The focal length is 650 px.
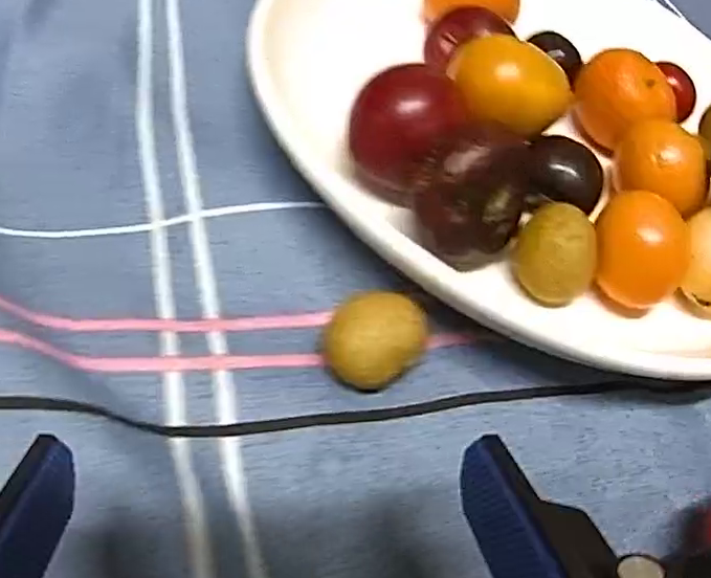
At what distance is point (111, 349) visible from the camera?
169 millimetres

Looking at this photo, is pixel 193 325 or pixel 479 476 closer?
pixel 479 476

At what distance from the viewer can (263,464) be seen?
15.9 centimetres

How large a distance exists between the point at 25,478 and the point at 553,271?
146mm

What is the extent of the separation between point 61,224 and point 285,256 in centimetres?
7.4

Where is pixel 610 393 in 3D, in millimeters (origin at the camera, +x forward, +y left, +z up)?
(185, -79, -32)

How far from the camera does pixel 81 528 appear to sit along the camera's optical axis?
13.5 centimetres

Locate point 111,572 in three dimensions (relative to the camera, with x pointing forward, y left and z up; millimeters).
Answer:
(132, 55, -67)

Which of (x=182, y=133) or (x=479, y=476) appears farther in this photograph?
(x=182, y=133)

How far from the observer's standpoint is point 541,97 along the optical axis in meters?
0.197

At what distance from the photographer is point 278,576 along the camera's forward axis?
0.142 m

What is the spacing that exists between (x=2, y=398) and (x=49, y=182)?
8.9 cm

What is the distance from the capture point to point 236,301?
0.610ft

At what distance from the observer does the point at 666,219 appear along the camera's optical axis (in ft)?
0.602

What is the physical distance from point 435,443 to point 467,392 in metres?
0.018

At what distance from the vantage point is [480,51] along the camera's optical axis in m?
0.197

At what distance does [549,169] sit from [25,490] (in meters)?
0.171

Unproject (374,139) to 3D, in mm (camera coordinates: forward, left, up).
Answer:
(189, -6, 44)

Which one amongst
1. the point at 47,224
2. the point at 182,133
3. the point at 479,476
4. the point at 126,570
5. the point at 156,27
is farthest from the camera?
the point at 156,27

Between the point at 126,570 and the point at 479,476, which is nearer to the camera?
the point at 479,476

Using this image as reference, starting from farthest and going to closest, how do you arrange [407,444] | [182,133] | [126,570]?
[182,133] → [407,444] → [126,570]

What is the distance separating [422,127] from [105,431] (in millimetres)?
123

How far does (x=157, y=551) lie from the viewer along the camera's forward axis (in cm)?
13.7
